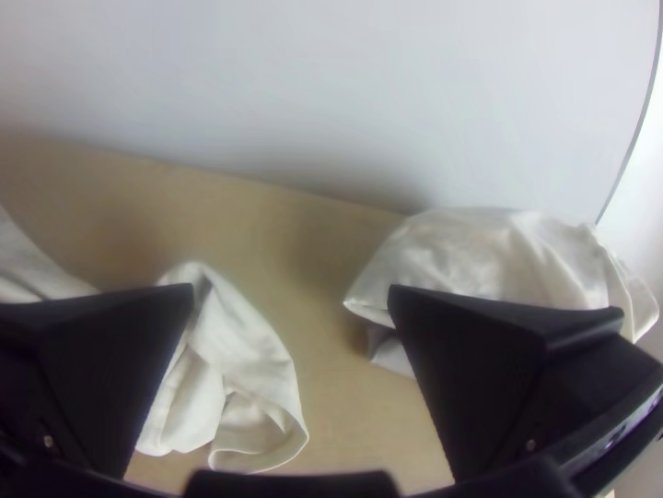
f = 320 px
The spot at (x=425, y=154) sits 53 centimetres from the camera.
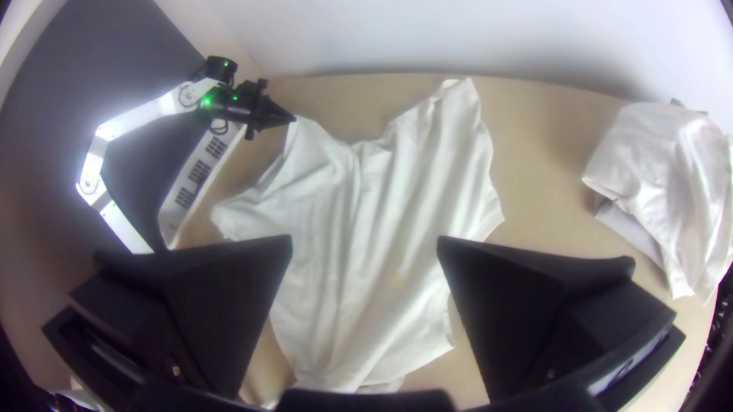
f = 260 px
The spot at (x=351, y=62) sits 79 centimetres from the camera.
